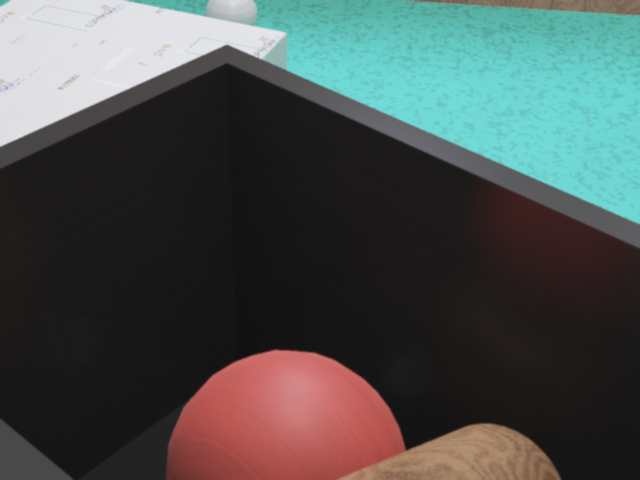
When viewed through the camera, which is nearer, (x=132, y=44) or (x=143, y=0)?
(x=132, y=44)

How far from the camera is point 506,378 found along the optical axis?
1.278 ft

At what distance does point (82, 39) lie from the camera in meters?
0.68

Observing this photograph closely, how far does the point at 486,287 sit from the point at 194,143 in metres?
0.13

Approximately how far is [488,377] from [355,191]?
8.8 cm

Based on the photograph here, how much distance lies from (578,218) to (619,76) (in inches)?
19.09

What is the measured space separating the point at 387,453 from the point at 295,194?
0.458 ft

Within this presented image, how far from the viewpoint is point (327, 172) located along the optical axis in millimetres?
405

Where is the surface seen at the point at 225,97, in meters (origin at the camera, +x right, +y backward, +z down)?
(-0.039, -0.425, -0.059)

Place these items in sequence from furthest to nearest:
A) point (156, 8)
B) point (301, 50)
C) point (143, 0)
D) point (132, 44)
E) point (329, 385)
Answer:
point (143, 0), point (301, 50), point (156, 8), point (132, 44), point (329, 385)

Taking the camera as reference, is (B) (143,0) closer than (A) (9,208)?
No

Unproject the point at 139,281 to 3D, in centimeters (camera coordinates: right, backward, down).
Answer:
(-7.5, -43.1, 1.7)

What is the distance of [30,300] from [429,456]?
0.583 feet

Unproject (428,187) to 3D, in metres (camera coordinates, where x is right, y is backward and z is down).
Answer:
(0.039, -0.372, -0.019)

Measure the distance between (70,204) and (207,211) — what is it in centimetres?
7.8

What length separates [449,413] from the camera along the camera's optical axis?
42.1 cm

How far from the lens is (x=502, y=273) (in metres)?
0.37

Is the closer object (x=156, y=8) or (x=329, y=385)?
(x=329, y=385)

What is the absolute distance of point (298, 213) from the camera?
429mm

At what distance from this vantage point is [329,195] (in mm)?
411

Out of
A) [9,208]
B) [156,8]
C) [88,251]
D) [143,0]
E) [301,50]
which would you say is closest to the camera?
[9,208]

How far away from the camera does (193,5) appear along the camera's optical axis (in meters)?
0.87

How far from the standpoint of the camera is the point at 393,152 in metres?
0.38
